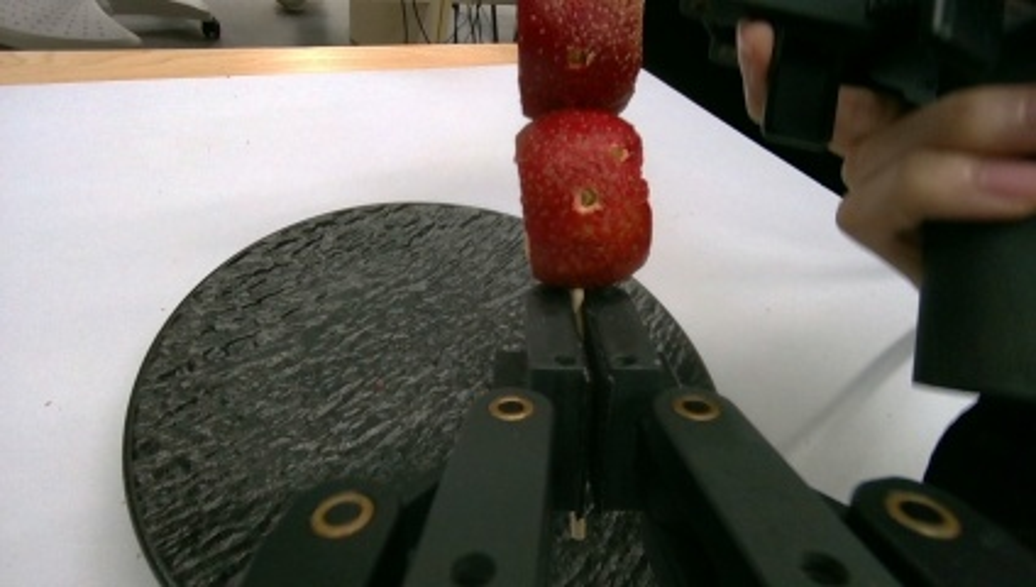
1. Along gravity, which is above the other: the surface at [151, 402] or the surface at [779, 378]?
surface at [151, 402]
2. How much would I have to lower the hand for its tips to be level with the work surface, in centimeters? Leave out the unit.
10.0
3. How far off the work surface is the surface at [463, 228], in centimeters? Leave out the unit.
1.9
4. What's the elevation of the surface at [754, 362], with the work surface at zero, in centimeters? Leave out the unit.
0.0
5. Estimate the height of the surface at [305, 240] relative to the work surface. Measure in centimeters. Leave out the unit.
2.0
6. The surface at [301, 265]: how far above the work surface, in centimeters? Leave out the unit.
1.8
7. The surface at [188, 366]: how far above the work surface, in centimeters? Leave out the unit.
2.1
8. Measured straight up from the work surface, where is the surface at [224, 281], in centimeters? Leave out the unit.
2.2
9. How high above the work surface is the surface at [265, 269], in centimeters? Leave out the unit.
2.0
